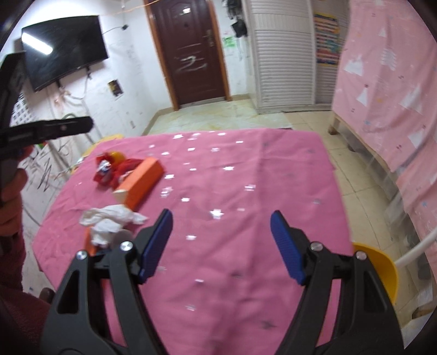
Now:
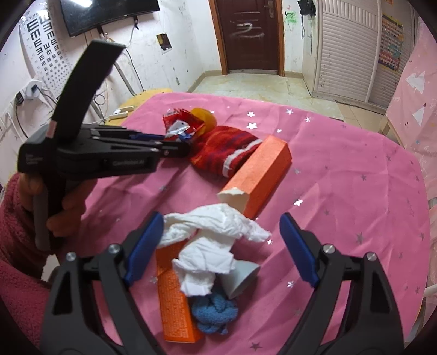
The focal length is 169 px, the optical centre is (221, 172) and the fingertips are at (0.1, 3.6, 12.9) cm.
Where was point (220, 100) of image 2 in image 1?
[135, 141]
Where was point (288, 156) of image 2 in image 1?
[160, 167]
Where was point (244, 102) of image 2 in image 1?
[149, 138]
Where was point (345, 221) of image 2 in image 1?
[201, 202]
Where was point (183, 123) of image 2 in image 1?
[106, 161]
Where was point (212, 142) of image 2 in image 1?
[118, 170]
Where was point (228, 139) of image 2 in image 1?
[126, 166]
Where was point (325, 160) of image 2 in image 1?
[196, 164]
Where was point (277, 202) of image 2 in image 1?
[153, 199]
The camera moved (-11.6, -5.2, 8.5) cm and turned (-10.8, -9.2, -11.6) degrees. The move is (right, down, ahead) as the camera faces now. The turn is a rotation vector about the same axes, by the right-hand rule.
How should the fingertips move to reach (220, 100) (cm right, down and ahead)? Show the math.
In image 1: (135, 141)
Lens distortion: too large to triangulate
Estimated depth ≈ 27.8 cm
Right of the camera ≈ -0.2 cm
Down from the camera ≈ -12.5 cm
From the fingertips = (right, down, depth) - fingertips = (-0.2, -12.5, 27.8) - (0.1, 3.6, 12.9) = (-0.3, -16.1, 14.9) cm
Would the fingertips close on that exact spot? no
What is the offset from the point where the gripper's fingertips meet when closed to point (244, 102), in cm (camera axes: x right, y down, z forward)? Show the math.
In image 1: (149, 138)
Lens distortion: too large to triangulate
Estimated depth ≈ 26.3 cm
Right of the camera ≈ 3.8 cm
Down from the camera ≈ -11.6 cm
From the fingertips = (right, down, depth) - fingertips = (3.8, -11.6, 26.3) - (0.1, 3.6, 12.9) = (3.7, -15.2, 13.4) cm
Would the fingertips close on that exact spot? no
